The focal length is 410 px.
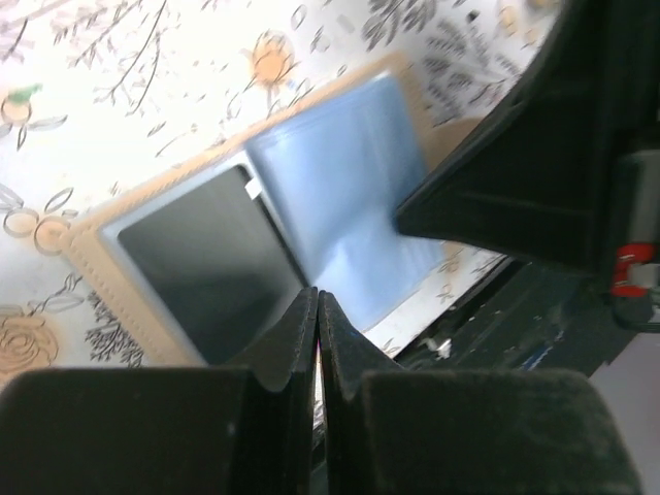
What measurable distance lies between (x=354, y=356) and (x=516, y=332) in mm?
208

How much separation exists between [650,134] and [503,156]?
41 millimetres

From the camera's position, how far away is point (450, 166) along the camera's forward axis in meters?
0.15

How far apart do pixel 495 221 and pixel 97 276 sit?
15.1 centimetres

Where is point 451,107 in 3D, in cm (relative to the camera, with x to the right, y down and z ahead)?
(6.5, -7.2, 20.3)

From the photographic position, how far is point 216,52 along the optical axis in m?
0.15

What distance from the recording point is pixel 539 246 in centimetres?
14.8

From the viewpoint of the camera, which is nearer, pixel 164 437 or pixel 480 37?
pixel 164 437

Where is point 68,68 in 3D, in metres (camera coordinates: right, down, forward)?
(-0.085, -0.061, 0.134)

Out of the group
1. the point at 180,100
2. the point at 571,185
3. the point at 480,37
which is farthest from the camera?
the point at 480,37

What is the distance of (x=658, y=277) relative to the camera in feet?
0.39

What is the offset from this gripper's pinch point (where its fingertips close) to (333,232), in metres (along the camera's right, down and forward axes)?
(0.007, -0.026, 0.025)

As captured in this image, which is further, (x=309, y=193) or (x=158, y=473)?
(x=309, y=193)

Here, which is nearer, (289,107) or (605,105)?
(605,105)

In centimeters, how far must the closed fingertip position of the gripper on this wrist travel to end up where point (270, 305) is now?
2.8

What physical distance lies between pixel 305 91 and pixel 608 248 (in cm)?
12.5

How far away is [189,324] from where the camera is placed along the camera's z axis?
156 millimetres

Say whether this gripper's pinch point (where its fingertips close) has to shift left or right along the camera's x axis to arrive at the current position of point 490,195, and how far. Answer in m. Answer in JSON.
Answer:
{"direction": "right", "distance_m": 0.065}

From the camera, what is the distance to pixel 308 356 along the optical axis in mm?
86

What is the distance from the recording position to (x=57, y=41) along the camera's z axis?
13.1 cm

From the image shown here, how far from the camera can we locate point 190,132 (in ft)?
0.50

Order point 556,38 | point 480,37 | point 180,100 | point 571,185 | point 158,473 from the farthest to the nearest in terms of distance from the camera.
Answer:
point 480,37 > point 180,100 > point 571,185 > point 556,38 > point 158,473

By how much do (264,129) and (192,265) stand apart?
0.06m

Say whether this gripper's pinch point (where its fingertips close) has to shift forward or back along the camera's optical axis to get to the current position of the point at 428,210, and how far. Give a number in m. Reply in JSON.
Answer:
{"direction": "forward", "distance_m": 0.022}

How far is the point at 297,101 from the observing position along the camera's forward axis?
0.17m

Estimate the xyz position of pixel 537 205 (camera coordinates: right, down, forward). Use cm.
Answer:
(7.5, -1.6, 13.9)

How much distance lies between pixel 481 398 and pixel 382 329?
0.577 ft
